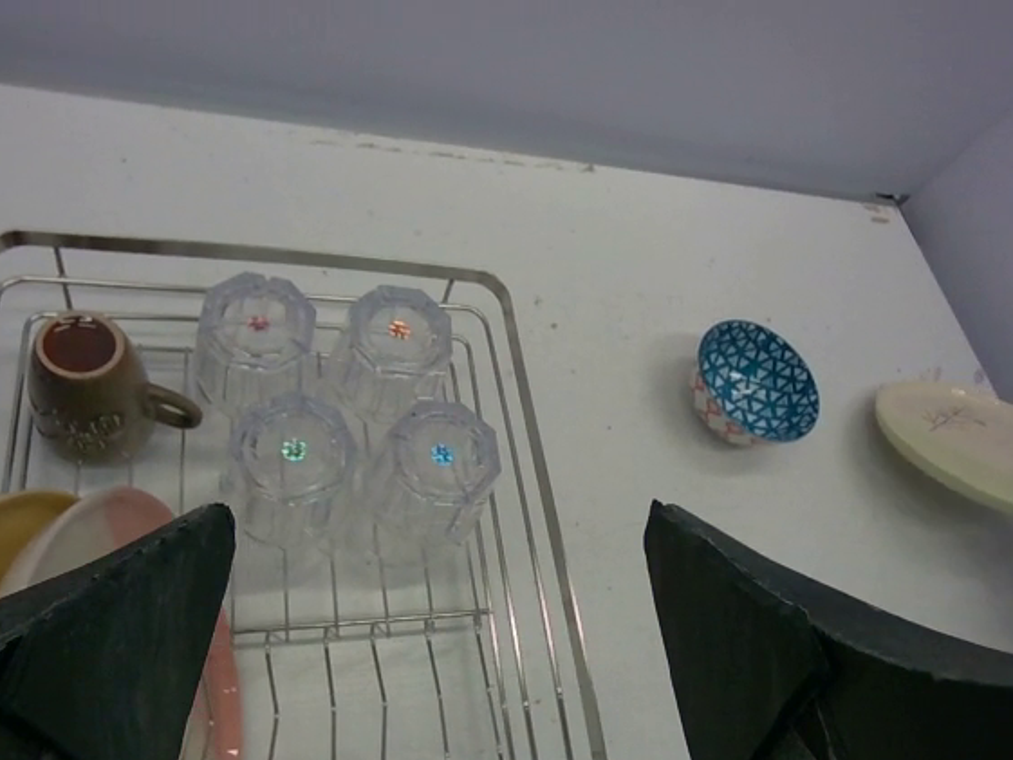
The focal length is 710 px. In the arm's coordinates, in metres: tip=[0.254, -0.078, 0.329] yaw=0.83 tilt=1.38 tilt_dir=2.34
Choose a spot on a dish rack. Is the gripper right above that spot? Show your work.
Dish rack: pixel (421, 721)
Going straight down, the gripper lands at: (297, 741)
Offset right in the picture ≈ 0.076 m
Offset up in the picture ≈ 0.015 m
Picture right, in the arm's axes = (cos(yaw), sin(yaw)) = (cos(0.83), sin(0.83)) = (0.675, 0.738)
Picture up, in the arm's axes = (-sin(yaw), cos(yaw)) = (-0.738, 0.675)
Move = offset right × picture right + offset up × picture up = 0.076 × (0.675, 0.738) + 0.015 × (-0.738, 0.675) = (0.040, 0.066) m
Goal = tip + move = (0.254, -0.078) + (0.040, 0.066) = (0.294, -0.012) m
Distance to move = √(0.040² + 0.066²) = 0.077 m
Lined up (within 0.02 m)? 0.077 ≥ 0.02, so no
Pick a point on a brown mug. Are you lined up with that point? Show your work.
Brown mug: pixel (96, 407)
Going straight down, the gripper lands at: (297, 741)
Offset right in the picture ≈ -0.131 m
Offset up in the picture ≈ 0.150 m
Picture right, in the arm's axes = (cos(yaw), sin(yaw)) = (cos(0.83), sin(0.83)) = (0.675, 0.738)
Picture up, in the arm's axes = (-sin(yaw), cos(yaw)) = (-0.738, 0.675)
Move = offset right × picture right + offset up × picture up = -0.131 × (0.675, 0.738) + 0.150 × (-0.738, 0.675) = (-0.199, 0.005) m
Goal = tip + move = (0.254, -0.078) + (-0.199, 0.005) = (0.055, -0.073) m
Distance to move = √((-0.199)² + 0.005²) = 0.199 m
Lined up (within 0.02 m)? 0.199 ≥ 0.02, so no
